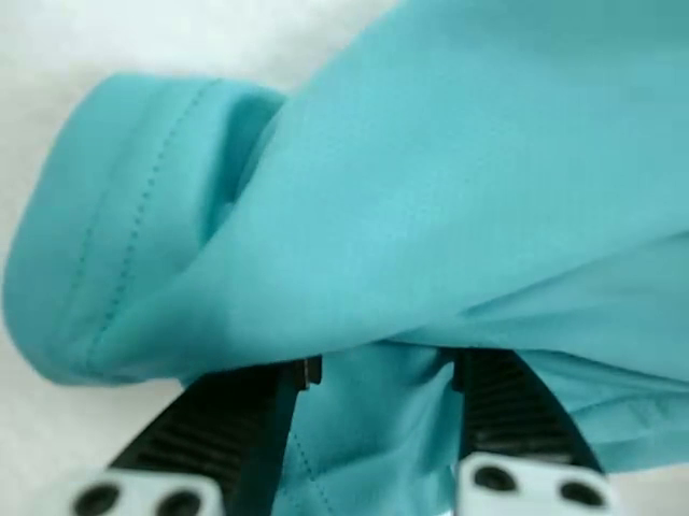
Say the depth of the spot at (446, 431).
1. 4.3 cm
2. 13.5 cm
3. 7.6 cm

2

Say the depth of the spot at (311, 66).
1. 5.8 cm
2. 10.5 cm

2

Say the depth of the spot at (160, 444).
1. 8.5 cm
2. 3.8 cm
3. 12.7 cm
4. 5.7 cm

1

